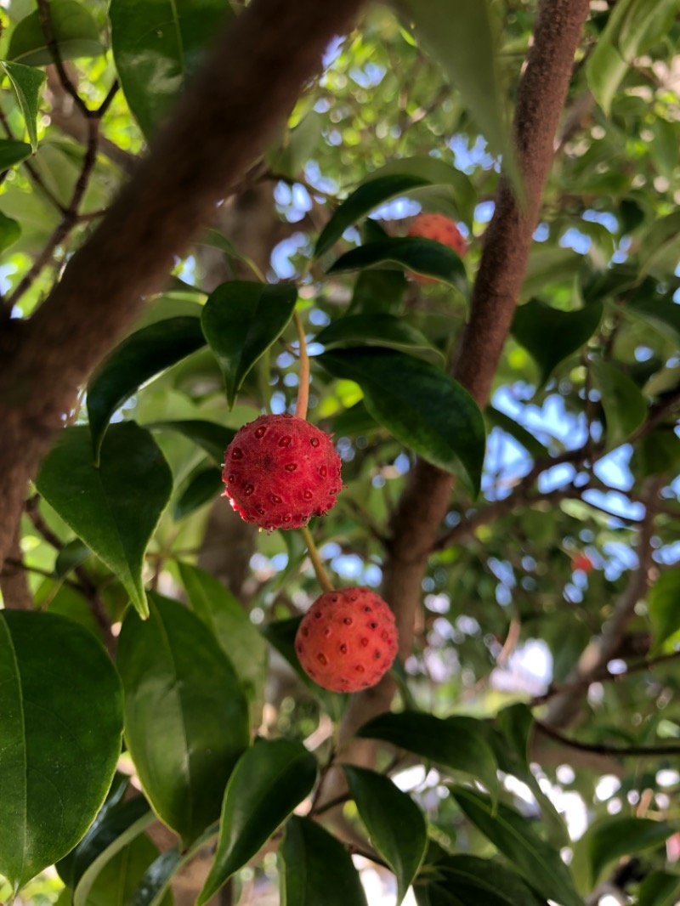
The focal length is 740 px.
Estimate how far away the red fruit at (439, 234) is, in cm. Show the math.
Opposite edges: (434, 212), (434, 281)
Actual span ~ 2.1 cm
Span in the image = 281 - 212 = 69 px
Distance from the camera = focal length * actual span / span in the image = 740 * 2.1 / 69 = 22.5 cm
